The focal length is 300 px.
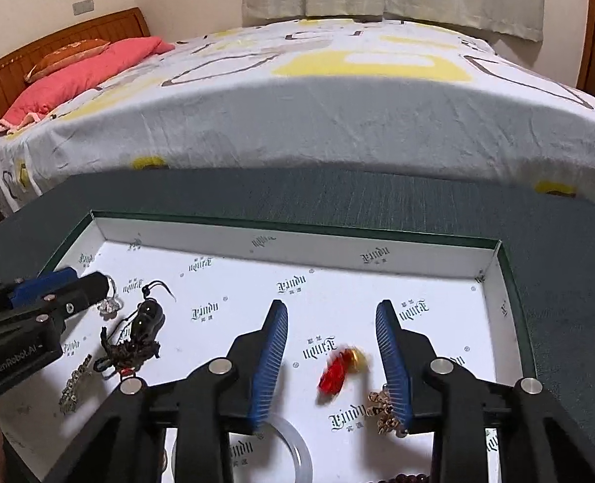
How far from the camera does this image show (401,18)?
3.852ft

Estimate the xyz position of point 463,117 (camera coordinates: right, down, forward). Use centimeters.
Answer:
(17.6, -13.4, 27.1)

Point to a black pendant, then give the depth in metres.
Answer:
[143,325], 0.168 metres

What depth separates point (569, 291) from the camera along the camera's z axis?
0.159 meters

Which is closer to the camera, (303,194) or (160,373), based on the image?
(160,373)

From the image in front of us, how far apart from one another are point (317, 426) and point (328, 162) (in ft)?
0.919

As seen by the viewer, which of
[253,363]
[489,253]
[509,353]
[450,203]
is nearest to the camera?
[253,363]

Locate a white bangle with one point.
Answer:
(293, 463)

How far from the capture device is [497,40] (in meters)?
1.094

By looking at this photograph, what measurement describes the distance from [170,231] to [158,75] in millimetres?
604

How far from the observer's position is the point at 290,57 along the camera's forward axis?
44.5 cm

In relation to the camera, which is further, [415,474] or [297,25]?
[297,25]

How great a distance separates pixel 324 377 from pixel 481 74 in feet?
1.370

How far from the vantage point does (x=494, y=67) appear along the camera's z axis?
1.250 ft

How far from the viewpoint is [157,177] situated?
0.373m

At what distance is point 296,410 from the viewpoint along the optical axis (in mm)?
134

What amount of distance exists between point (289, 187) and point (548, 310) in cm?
26.0

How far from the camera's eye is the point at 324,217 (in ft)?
0.869

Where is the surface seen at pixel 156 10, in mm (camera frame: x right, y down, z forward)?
(-1018, -1535, 1445)
